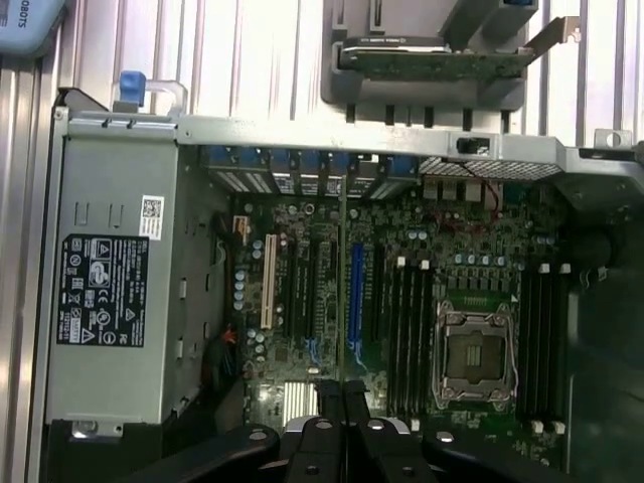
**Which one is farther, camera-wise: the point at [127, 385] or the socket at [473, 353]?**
The socket at [473, 353], I'd say.

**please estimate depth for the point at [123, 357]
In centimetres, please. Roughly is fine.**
Depth: 23 centimetres.

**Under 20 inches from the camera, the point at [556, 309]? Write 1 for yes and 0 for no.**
1

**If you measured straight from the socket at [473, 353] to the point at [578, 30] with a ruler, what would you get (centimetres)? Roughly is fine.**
They're about 28 centimetres apart.

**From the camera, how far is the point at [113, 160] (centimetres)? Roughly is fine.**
The camera is 23 centimetres from the point at [113, 160].

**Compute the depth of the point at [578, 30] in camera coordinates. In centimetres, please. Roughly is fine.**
Estimated at 28 centimetres.

